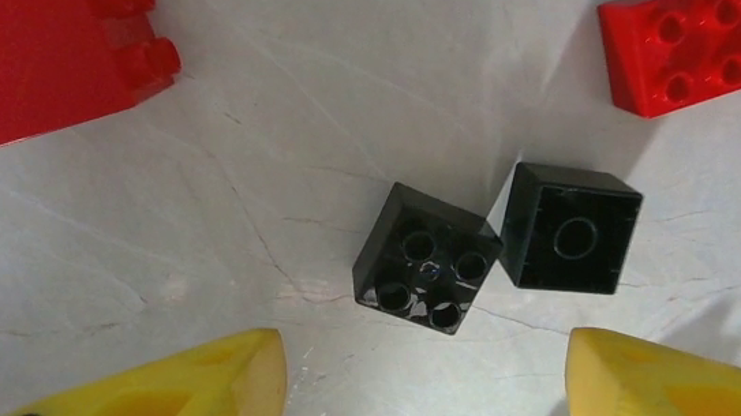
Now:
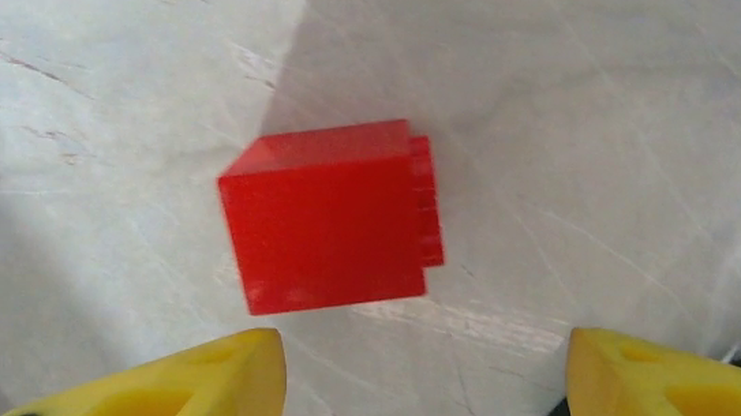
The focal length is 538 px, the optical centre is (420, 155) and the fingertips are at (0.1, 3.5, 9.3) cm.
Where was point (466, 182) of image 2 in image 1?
[205, 24]
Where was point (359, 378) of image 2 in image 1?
[155, 252]
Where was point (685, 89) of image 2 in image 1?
out of view
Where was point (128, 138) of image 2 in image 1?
out of view
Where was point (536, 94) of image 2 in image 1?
out of view
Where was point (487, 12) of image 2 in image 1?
out of view
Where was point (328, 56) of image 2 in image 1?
out of view
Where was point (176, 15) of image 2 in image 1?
out of view
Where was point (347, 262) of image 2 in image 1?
[43, 81]
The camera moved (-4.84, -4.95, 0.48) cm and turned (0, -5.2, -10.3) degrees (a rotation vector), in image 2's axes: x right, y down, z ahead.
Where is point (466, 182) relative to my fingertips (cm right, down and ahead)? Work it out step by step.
Match in image 1: (205, 24)
Lens distortion: small
Without the rotation = (205, 24) rotated by (0, 5.2, 10.3) degrees = (285, -3)
Parallax in y = -3 - 182 = -185 px
Pixels from centre = -3 - 155 = -158 px
Depth = (focal length × move down - pixels from centre × move ahead) / parallax = (538 × (-4.95) - (-158) × 0.48) / (-185) = (-2663.1 - (-75.84)) / (-185) = -2587.26 / (-185) = 14.0 cm
Right of the camera = (x - centre x) × depth / focal length = (466 - 420) × 14.0 / 538 = 1.2 cm
Down from the camera = (y - centre y) × depth / focal length = (182 - 155) × 14.0 / 538 = 0.7 cm
Offset = (right, down, depth) - fingertips = (1.2, 0.7, 14.0) - (0.1, 3.5, 9.3) = (1.1, -2.8, 4.7) cm
Between the fingers? no
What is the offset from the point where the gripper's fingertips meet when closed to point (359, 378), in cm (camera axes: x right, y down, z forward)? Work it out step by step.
Match in image 1: (155, 252)
Lens distortion: small
Without the rotation = (155, 252) rotated by (0, 5.2, 10.3) degrees = (201, 205)
Parallax in y = 205 - 378 = -173 px
Pixels from centre = 205 - 155 = 50 px
Depth = (focal length × move down - pixels from centre × move ahead) / parallax = (538 × (-4.95) - 50 × 0.48) / (-173) = (-2663.1 - 24) / (-173) = -2687.1 / (-173) = 15.5 cm
Right of the camera = (x - centre x) × depth / focal length = (359 - 420) × 15.5 / 538 = -1.8 cm
Down from the camera = (y - centre y) × depth / focal length = (378 - 155) × 15.5 / 538 = 6.4 cm
Offset = (right, down, depth) - fingertips = (-1.8, 6.4, 15.5) - (0.1, 3.5, 9.3) = (-1.9, 2.9, 6.2) cm
Between the fingers? no
